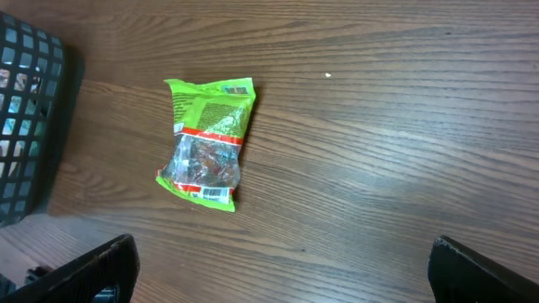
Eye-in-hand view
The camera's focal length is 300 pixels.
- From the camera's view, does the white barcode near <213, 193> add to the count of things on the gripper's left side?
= yes
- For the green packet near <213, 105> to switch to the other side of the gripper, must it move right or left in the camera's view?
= right
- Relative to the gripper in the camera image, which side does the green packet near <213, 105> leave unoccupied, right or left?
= right
